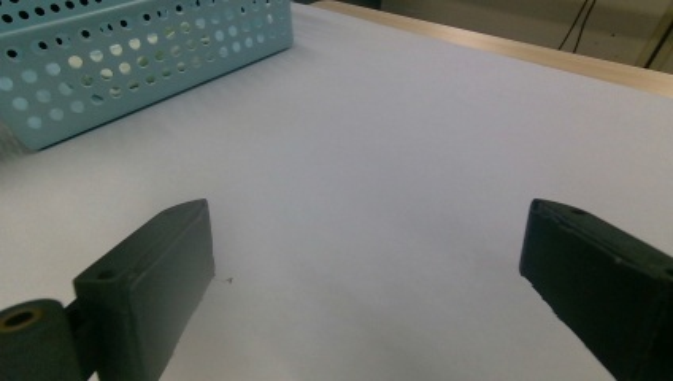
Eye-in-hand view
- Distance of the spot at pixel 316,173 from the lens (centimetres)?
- Roughly 23.5 cm
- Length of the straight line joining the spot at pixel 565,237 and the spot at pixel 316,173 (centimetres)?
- Roughly 17.2 cm
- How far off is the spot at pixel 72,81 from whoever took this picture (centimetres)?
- Roughly 25.7 cm
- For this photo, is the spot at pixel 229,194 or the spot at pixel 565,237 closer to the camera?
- The spot at pixel 565,237
